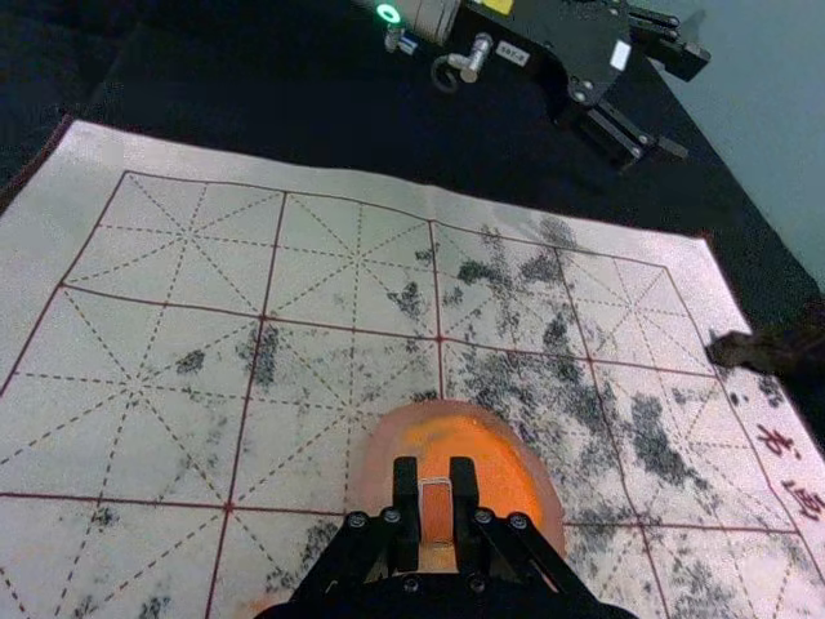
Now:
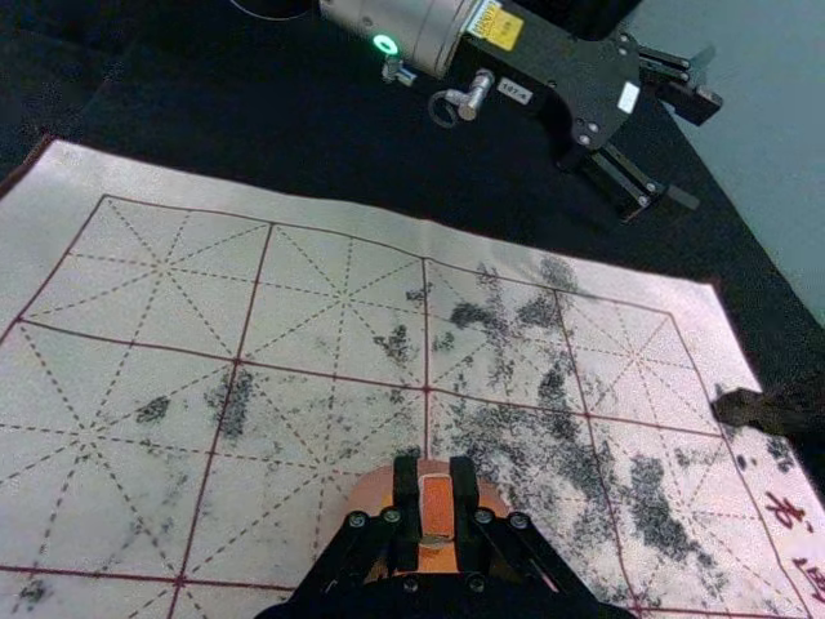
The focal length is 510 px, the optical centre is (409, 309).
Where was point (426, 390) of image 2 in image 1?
[438, 339]
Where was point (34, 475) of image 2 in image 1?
[91, 419]
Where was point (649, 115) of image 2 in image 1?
[641, 79]
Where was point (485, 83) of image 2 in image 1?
[484, 46]
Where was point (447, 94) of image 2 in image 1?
[449, 59]
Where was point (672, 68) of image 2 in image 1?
[661, 27]
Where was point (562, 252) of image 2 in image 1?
[560, 212]
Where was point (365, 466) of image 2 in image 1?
[386, 407]
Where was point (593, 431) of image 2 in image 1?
[595, 374]
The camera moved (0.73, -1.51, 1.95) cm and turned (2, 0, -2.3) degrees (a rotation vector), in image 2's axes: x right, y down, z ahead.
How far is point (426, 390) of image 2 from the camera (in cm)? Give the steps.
Match in image 1: (438, 339)
Lens distortion: small
With the camera's turn undone = (438, 339) rotated by (-2, 0, 2.3) degrees = (436, 358)
Shift in y = 358 - 390 = -32 px
Pixels from centre = 358 - 309 = 49 px
Depth = (focal length * move down - pixels from centre * move ahead) / shift = (510 * (-1.51) - 49 * 1.95) / (-32) = (-770.1 - 95.55) / (-32) = -865.65 / (-32) = 27.1 cm
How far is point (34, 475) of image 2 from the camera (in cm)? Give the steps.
Match in image 1: (91, 419)
Lens distortion: small
With the camera's turn undone = (91, 419) rotated by (-2, 0, 2.3) degrees = (84, 425)
Shift in x = 84 - 34 = 50 px
Pixels from centre = 84 - 409 = -325 px
Depth = (focal length * move right - pixels from centre * move ahead) / shift = (510 * 0.73 - (-325) * 1.95) / 50 = (372.3 - (-633.75)) / 50 = 1006.05 / 50 = 20.1 cm
